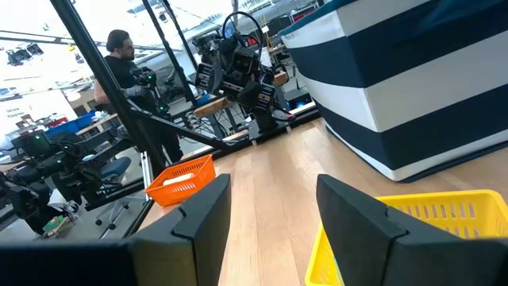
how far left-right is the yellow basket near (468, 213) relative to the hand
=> Right 18.5 centimetres.
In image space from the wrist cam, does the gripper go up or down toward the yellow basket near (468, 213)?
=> Down.
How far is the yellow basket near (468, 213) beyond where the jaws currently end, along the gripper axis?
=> 9.9 centimetres.
